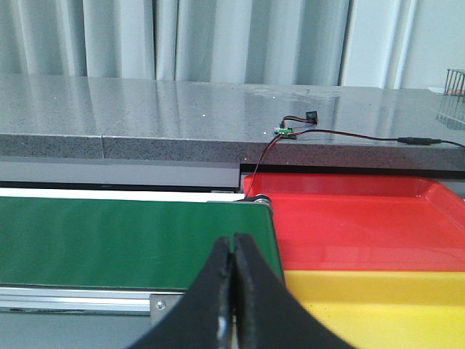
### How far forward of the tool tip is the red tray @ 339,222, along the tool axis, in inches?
~14.4 in

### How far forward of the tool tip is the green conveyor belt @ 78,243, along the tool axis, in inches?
~7.7 in

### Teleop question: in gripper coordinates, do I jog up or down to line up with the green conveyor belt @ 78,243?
Down

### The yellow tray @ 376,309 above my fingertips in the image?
No

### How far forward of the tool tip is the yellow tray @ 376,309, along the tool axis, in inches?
~7.6 in

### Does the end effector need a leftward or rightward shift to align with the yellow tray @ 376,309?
Right

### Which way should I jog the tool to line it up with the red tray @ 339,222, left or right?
Right

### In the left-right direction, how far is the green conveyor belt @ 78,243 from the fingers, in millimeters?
Left 149 mm

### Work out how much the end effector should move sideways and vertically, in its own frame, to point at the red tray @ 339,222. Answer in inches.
Right 6.1 in; down 7.5 in

